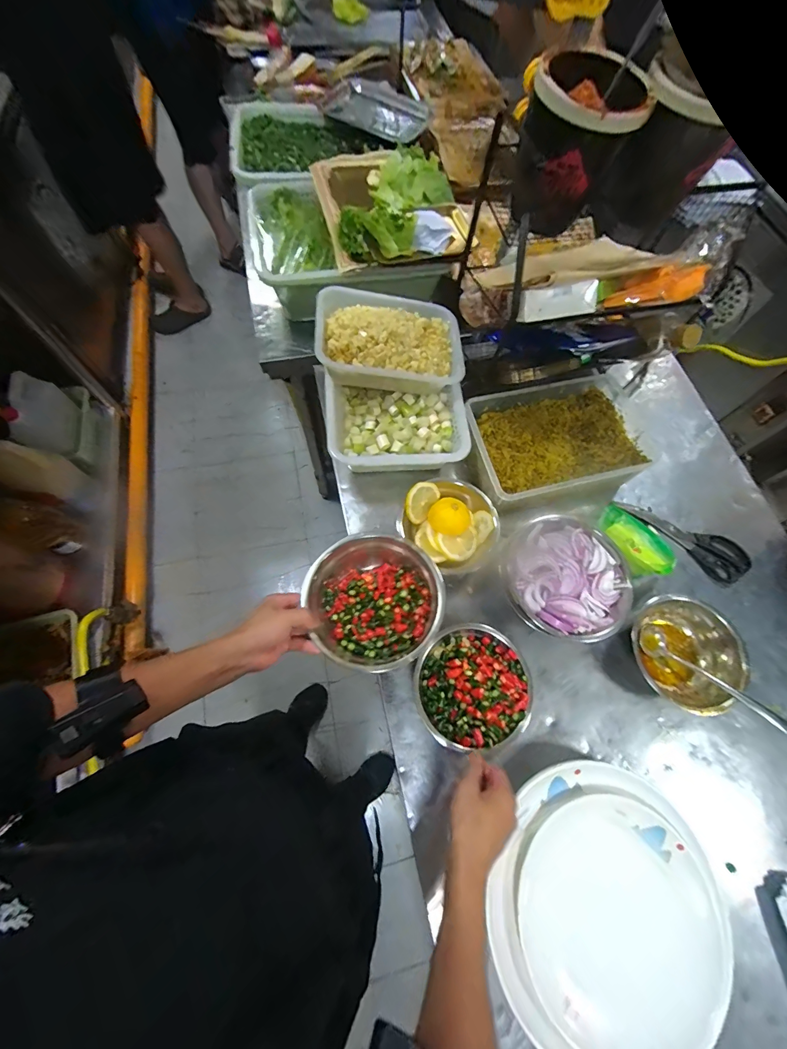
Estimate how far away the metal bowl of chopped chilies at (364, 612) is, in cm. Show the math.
Edge pixels: (300, 604), (445, 604)
Physical size parallel to the image plane ≈ 20.6 cm
Size in the image = 445 − 300 = 145 px
Focal length ≈ 380 px
Distance = focal length × physical size / size in the image = 380 × 20.6 / 145 = 54.0 cm
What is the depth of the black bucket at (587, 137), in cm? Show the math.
Edge pixels: (620, 56), (515, 221)
Physical size parallel to the image plane ≈ 23.2 cm
Size in the image = √((620 − 515)² + (221 − 56)²) = 196 px
Distance = focal length × physical size / size in the image = 380 × 23.2 / 196 = 45.0 cm
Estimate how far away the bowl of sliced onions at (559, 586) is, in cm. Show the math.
Edge pixels: (502, 575), (630, 576)
Physical size parallel to the image plane ≈ 20.1 cm
Size in the image = √((630 − 502)² + (576 − 575)²) = 128 px
Distance = focal length × physical size / size in the image = 380 × 20.1 / 128 = 59.7 cm
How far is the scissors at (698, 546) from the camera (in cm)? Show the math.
Edge pixels: (618, 502), (730, 585)
Physical size parallel to the image plane ≈ 24.9 cm
Size in the image = √((730 − 618)² + (585 − 502)²) = 139 px
Distance = focal length × physical size / size in the image = 380 × 24.9 / 139 = 68.1 cm
